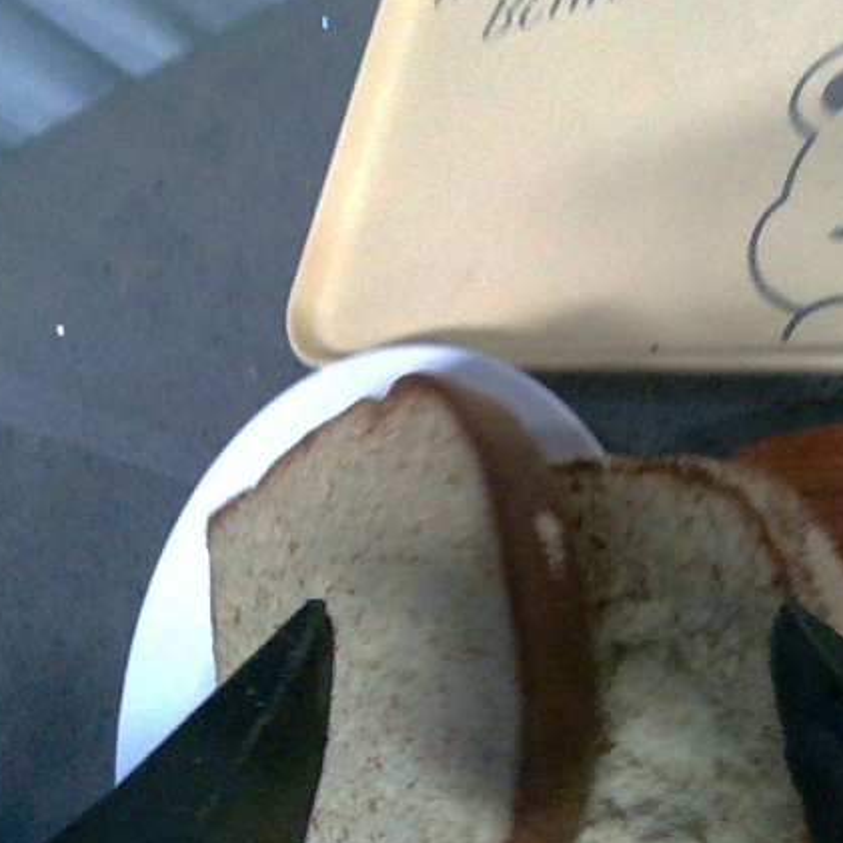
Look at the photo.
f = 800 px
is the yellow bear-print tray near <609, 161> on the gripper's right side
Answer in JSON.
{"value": true}
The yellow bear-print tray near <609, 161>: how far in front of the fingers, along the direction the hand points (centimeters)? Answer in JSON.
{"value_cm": 19.6}
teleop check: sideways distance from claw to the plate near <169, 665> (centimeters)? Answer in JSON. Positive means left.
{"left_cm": 11.8}
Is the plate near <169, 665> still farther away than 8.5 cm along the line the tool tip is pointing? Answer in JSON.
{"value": true}
